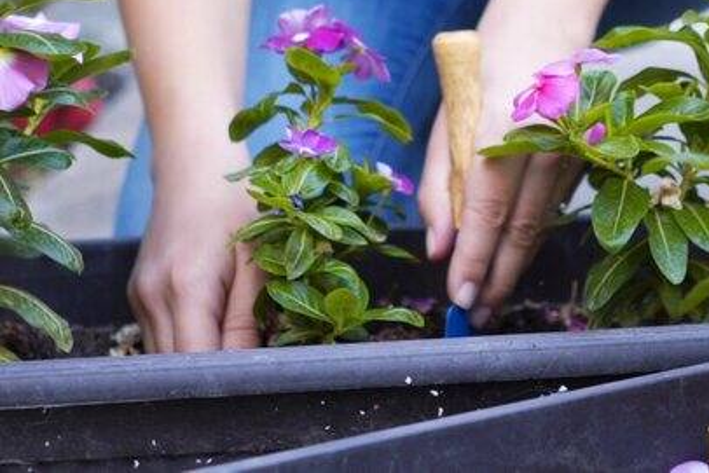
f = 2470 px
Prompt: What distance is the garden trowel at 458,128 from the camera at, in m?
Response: 1.40

